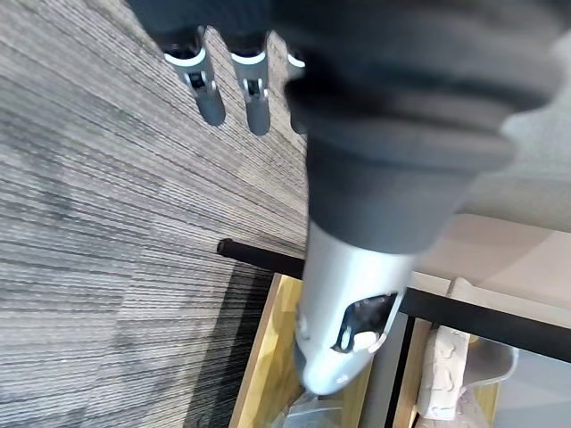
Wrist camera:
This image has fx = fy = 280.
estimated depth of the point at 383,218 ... 6.8 cm
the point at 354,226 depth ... 7.2 cm
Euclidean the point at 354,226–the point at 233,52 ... 10.3 cm
